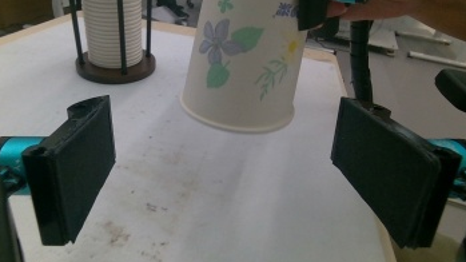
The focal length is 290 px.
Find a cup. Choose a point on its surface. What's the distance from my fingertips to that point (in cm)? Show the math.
Where the fingertips would meet: at (222, 128), depth ≈ 11.4 cm
Cup: at (246, 59), depth ≈ 13.5 cm
Ahead = object depth - fingertip depth = 13.5 - 11.4 = 2.1 cm
Right of the fingertips ≈ 1.3 cm
Down from the fingertips ≈ -3.1 cm
Total distance = sqrt(ahead^2 + right^2 + down^2) = sqrt(2.1^2 + 1.3^2 + (-3.1)^2) = 4.0 cm
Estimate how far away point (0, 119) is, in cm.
28.6
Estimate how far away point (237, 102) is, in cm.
14.2
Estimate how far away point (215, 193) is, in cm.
22.9
